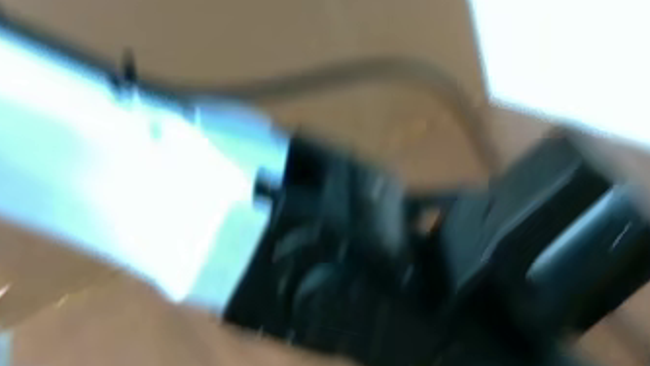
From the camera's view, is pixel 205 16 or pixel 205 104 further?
pixel 205 16

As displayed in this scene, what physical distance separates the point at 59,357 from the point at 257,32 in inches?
18.49

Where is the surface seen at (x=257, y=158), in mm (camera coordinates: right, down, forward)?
(-19, -7, 192)

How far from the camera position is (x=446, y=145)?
0.821 meters

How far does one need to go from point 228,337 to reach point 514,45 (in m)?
0.657

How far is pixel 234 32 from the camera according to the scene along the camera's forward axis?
0.876 m

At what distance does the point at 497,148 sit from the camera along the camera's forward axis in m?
0.762

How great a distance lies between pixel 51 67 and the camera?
0.616 ft

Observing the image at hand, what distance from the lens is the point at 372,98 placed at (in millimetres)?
972

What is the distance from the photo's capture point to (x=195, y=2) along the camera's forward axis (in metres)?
0.849

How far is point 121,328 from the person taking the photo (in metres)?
0.742

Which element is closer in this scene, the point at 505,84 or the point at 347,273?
the point at 347,273

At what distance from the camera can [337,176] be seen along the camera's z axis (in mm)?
204

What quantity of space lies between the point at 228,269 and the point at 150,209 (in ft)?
0.093

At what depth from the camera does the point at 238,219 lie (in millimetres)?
190

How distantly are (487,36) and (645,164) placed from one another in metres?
0.449

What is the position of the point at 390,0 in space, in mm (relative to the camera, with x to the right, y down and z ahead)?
(97, -260, 927)

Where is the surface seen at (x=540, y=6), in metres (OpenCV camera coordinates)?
(0.312, -0.255, 0.899)

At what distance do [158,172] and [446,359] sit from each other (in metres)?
0.115

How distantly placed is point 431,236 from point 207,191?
0.083 m

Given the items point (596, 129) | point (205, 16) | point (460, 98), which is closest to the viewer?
point (596, 129)

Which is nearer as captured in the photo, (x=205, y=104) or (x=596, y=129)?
(x=205, y=104)

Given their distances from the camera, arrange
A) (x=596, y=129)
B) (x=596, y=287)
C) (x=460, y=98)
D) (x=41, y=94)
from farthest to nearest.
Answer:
(x=460, y=98) → (x=596, y=129) → (x=596, y=287) → (x=41, y=94)
